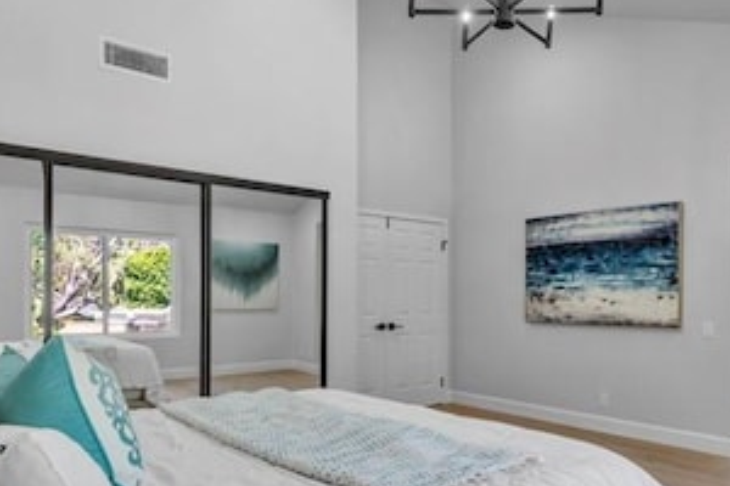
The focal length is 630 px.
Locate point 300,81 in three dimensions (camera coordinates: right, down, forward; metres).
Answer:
(-0.41, -1.14, 4.75)

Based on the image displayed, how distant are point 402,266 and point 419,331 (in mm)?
691

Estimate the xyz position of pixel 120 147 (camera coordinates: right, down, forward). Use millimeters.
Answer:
(-1394, -540, 3990)

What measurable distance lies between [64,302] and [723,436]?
14.5 ft

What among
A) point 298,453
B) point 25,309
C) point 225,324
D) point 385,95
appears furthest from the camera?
point 385,95

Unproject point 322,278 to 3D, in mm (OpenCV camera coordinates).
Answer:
(-275, 291, 4785)

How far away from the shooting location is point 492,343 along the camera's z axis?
19.5 feet

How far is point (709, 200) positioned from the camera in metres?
4.38

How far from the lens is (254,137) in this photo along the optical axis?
4511mm

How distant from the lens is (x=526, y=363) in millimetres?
5606

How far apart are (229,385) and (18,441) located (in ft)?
10.4

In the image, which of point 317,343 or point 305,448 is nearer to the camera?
point 305,448

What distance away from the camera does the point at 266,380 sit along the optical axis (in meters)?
4.52

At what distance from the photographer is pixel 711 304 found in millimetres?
4305

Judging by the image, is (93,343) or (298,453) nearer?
(298,453)

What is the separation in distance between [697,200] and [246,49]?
3.42 m

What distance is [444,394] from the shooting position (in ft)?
20.6

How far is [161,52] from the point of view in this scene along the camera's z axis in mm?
4163

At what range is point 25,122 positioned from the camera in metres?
3.70

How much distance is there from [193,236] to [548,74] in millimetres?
3426

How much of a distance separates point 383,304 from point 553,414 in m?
1.85

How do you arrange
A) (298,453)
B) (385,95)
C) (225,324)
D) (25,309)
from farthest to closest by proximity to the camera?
(385,95) → (225,324) → (25,309) → (298,453)

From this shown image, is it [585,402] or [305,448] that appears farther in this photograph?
[585,402]
